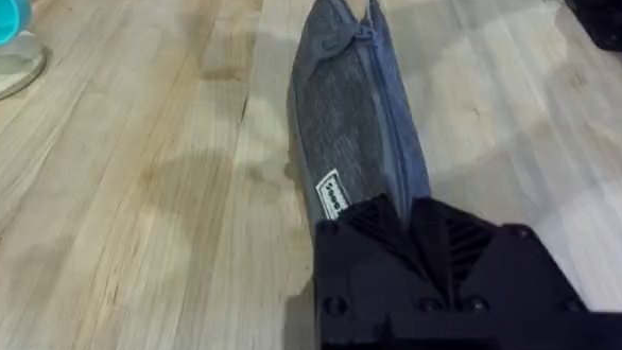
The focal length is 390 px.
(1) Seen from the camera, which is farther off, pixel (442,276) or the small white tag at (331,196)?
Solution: the small white tag at (331,196)
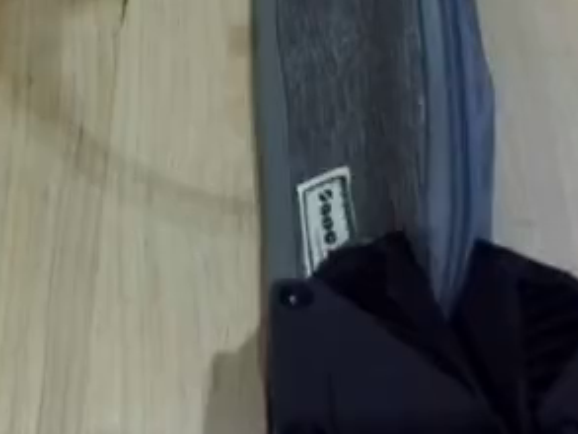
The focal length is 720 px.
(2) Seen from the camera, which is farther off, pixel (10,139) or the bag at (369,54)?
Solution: pixel (10,139)
